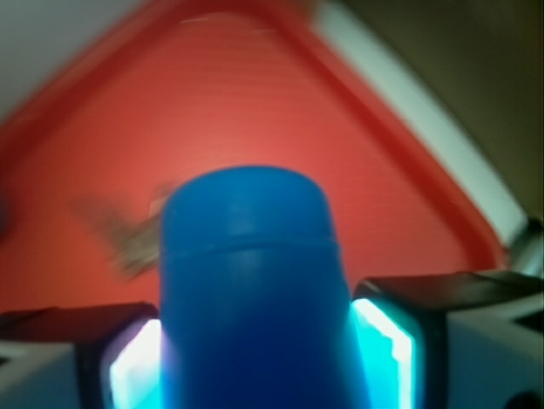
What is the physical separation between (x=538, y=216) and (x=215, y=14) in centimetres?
27.9

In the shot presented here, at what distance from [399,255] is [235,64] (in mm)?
171

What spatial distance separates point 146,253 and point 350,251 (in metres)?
0.132

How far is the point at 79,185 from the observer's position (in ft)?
0.587

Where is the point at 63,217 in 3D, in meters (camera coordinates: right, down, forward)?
(-0.128, 0.006, 0.178)

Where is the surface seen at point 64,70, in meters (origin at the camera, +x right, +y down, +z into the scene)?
(-0.126, -0.090, 0.170)

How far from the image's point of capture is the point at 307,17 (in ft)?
0.582

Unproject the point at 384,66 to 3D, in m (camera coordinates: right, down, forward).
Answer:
(0.092, -0.103, 0.198)

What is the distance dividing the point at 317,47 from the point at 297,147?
64 millimetres

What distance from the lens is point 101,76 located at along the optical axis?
17.8cm

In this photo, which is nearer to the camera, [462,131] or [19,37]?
[19,37]

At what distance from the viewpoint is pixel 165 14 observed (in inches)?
6.96

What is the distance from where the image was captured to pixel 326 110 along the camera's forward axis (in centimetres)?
18.9

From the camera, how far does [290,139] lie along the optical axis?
0.187m

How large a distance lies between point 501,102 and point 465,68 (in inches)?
1.21

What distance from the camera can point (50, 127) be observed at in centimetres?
17.7

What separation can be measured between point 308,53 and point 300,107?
0.115ft

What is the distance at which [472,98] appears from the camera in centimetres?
17.5

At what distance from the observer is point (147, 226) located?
0.178m
